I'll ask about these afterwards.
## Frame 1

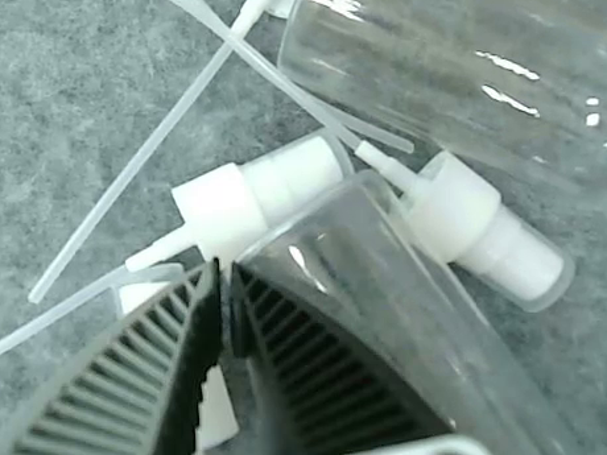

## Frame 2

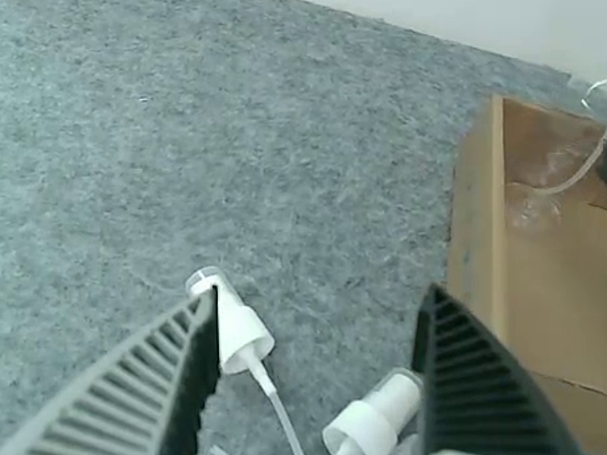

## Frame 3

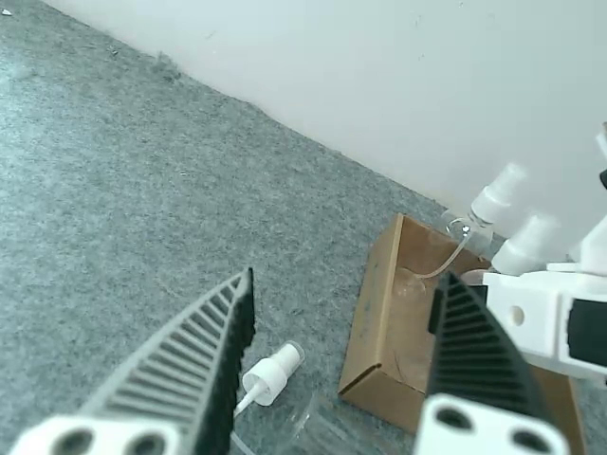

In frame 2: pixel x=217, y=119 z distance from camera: 38.6 centimeters
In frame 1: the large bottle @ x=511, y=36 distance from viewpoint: 13.5 centimeters
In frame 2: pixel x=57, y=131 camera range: 34.9 centimeters
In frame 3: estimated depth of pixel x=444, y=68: 42.9 centimeters
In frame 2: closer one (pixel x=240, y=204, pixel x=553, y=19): pixel x=240, y=204
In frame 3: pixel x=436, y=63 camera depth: 42.6 centimeters
